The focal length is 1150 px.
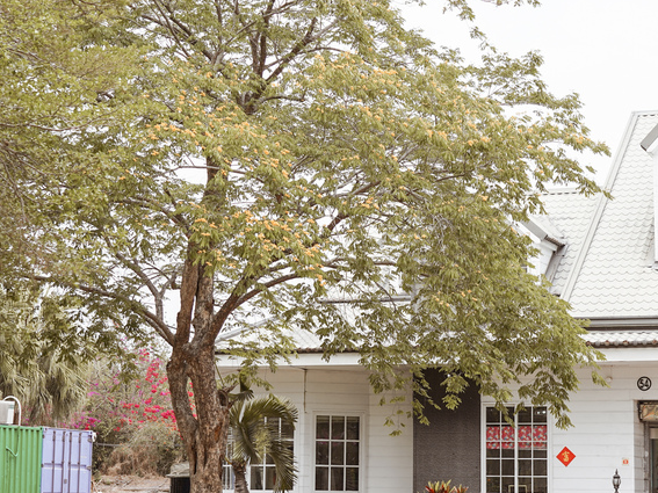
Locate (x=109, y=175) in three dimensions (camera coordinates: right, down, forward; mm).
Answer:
(-2444, -790, 12989)

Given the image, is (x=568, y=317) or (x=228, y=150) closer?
(x=228, y=150)

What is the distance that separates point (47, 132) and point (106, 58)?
1.61 m

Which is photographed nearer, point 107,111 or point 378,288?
point 107,111

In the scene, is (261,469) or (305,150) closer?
(305,150)

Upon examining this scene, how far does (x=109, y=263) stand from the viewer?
16029 millimetres

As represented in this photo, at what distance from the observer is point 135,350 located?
64.3 ft

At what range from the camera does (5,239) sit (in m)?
11.3

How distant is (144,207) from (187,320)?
8.22ft

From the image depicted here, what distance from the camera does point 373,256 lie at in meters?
16.6

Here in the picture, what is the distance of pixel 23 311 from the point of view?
56.3ft

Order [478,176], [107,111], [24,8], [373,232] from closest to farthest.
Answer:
[24,8] < [107,111] < [478,176] < [373,232]

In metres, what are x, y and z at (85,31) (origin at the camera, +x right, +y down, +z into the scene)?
(-3.14, -2.77, 15.06)

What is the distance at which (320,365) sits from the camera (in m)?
22.5

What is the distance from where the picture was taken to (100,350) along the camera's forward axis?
56.4ft

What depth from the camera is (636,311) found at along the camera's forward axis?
20.5 m

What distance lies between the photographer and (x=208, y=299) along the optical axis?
53.6 ft

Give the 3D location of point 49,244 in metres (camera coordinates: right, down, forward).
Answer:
(-3.03, -0.02, 12.64)

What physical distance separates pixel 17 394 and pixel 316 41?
17214 mm

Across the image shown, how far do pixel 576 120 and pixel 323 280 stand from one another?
4994 millimetres

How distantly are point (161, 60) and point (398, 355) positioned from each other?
494 cm

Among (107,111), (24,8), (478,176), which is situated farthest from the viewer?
(478,176)

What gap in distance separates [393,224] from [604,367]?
305 inches
